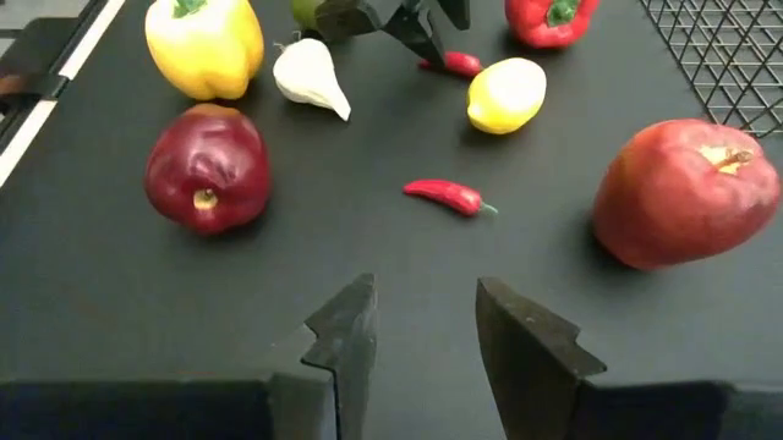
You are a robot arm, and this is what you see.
Query: Is a rightward sweep from the image centre the one that risks meeting the basket at (707, 49)?
Result: yes
Query: Scanning the photo bottom row first and moving up, which gets encountered earlier, the lemon or the pink-red pepper at (460, 197)?
Result: the pink-red pepper
Query: Which border of the image, right or left, is nearer to the basket at (707, 49)?
Result: right
